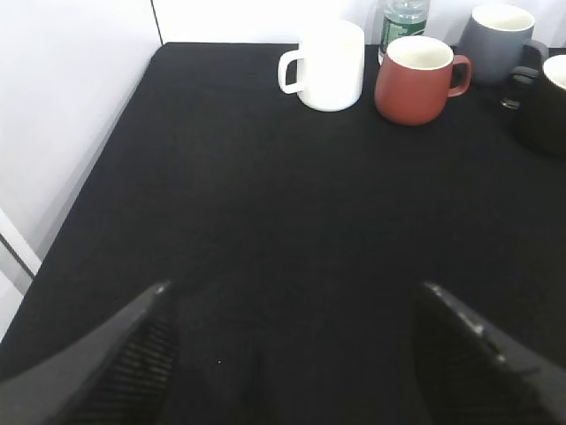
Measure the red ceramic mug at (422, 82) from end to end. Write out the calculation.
Physical size ~ 10.8 cm
Endpoints: (408, 125), (437, 40)
Size in the image = sqrt((437 - 408)**2 + (125 - 40)**2) = 90 px
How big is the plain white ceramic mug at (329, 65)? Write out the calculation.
Physical size ~ 10.9 cm
Endpoints: (279, 65), (363, 65)
Size in the image = 363 - 279 = 84 px
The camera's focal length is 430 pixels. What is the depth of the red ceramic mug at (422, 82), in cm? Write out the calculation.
Distance = focal length * physical size / size in the image = 430 * 10.8 / 90 = 51.6 cm
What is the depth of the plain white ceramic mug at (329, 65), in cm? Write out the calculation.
Distance = focal length * physical size / size in the image = 430 * 10.9 / 84 = 55.8 cm
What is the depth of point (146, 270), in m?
0.394
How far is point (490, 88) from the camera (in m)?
0.587
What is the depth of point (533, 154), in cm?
49.4
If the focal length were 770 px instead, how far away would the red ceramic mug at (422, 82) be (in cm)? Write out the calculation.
Distance = focal length * physical size / size in the image = 770 * 10.8 / 90 = 92.4 cm
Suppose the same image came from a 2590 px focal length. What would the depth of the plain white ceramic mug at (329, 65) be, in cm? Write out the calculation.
Distance = focal length * physical size / size in the image = 2590 * 10.9 / 84 = 336.1 cm
